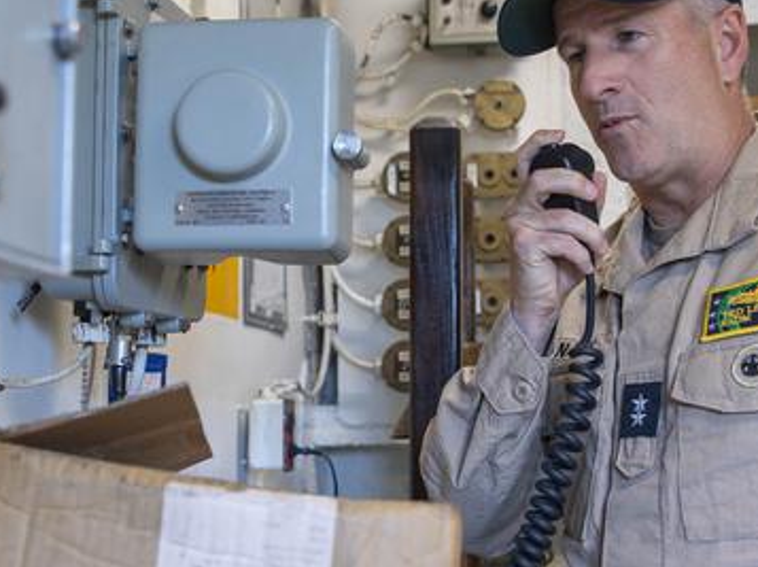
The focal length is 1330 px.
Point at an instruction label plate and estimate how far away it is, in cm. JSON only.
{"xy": [234, 207], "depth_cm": 106.8}
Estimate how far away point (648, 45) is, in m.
1.249
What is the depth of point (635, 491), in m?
1.189
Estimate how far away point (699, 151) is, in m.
1.255
